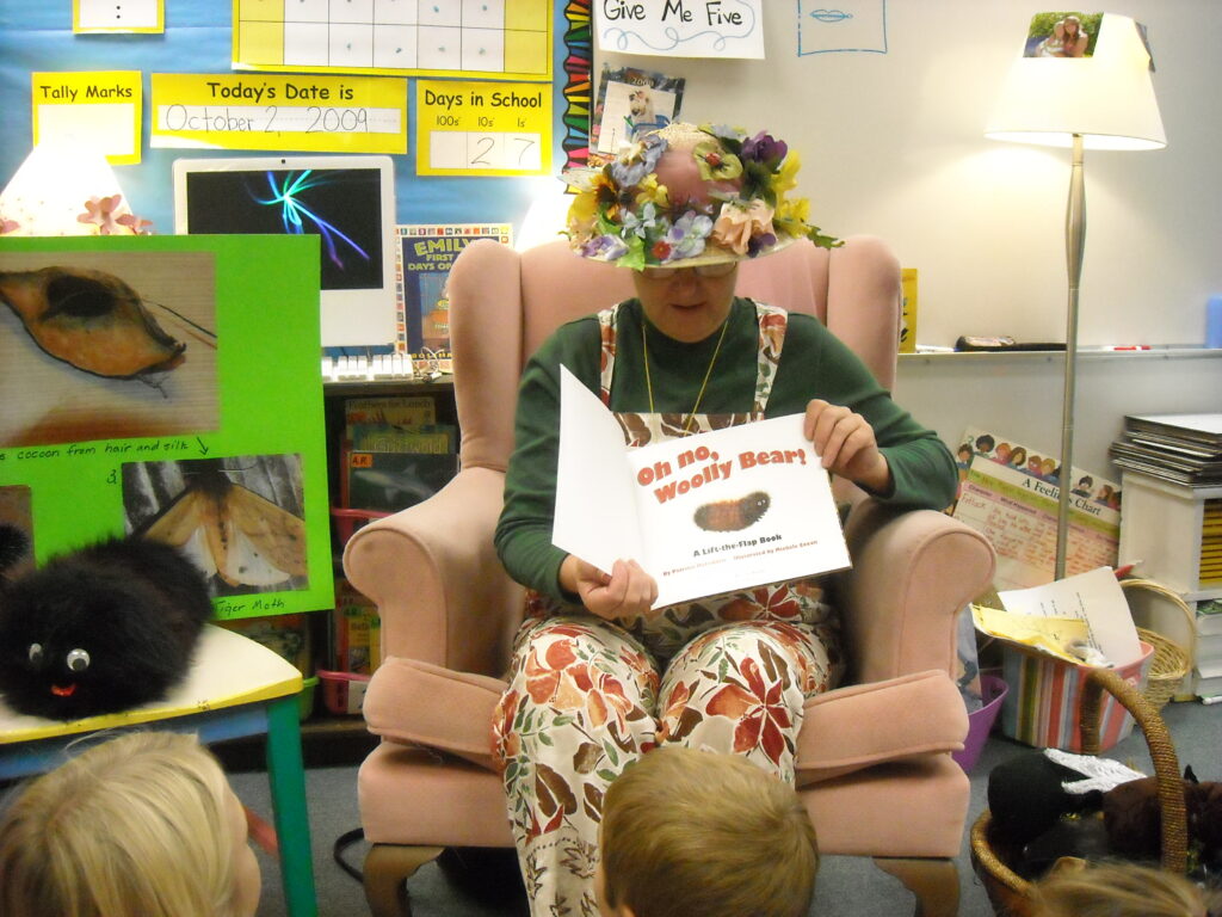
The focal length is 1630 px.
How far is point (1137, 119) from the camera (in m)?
3.283
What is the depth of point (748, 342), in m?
2.587
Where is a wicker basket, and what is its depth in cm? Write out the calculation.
Position in the image: (1164, 646)
Edge pixels: (1155, 582), (1170, 699)
Apparent size = √((1170 - 1155)² + (699 - 582)²) = 118 px
True size ≈ 24.2 cm
Distance = focal length × true size / apparent size = 1630 × 24.2 / 118 = 334.3 cm
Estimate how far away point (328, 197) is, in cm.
318.9
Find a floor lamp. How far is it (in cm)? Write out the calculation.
Position in the image: (1078, 125)
Edge pixels: (1059, 576), (1108, 13)
Apparent size = √((1108 - 1059)² + (576 - 13)²) = 565 px
True size ≈ 113.9 cm
Distance = focal length × true size / apparent size = 1630 × 113.9 / 565 = 328.6 cm
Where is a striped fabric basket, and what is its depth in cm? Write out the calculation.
Position in the image: (1060, 700)
Edge pixels: (1006, 697), (1142, 690)
Apparent size = √((1142 - 1006)² + (697 - 690)²) = 136 px
True size ≈ 27.0 cm
Distance = focal length × true size / apparent size = 1630 × 27.0 / 136 = 323.6 cm
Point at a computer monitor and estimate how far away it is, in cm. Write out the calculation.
Position in the image: (315, 211)
Edge pixels: (176, 160), (394, 281)
Apparent size = √((394 - 176)² + (281 - 160)²) = 249 px
True size ≈ 48.7 cm
Distance = focal length × true size / apparent size = 1630 × 48.7 / 249 = 318.8 cm
